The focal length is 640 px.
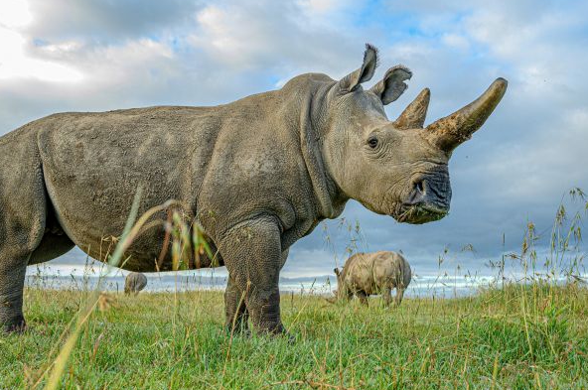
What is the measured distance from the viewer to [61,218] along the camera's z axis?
590 centimetres

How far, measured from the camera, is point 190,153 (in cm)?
536

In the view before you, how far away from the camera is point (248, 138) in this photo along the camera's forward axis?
530cm

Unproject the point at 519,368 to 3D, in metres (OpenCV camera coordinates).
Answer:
(1.49, 1.15, 4.27)

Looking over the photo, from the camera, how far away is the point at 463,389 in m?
3.55

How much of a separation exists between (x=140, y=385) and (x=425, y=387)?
1.58 meters

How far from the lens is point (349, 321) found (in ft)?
19.2

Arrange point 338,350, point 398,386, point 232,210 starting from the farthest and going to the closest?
1. point 232,210
2. point 338,350
3. point 398,386

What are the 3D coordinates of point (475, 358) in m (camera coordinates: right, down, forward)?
(1.22, 1.10, 4.33)

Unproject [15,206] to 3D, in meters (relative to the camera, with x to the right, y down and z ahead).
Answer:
(-2.60, 0.11, 5.87)

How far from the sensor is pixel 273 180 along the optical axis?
5129mm

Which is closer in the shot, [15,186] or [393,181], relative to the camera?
[393,181]

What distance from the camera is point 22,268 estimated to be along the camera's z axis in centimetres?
602

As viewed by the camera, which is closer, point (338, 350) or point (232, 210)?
point (338, 350)

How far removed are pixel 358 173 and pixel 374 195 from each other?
0.77 ft

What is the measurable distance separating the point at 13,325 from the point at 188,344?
270cm

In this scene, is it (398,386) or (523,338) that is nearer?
(398,386)

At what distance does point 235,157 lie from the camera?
17.0 feet

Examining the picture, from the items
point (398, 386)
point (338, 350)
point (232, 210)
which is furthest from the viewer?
point (232, 210)

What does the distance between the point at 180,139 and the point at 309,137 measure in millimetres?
1127

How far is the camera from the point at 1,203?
594cm

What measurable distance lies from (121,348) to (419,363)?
1.95 m

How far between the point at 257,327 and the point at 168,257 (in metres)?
1.13
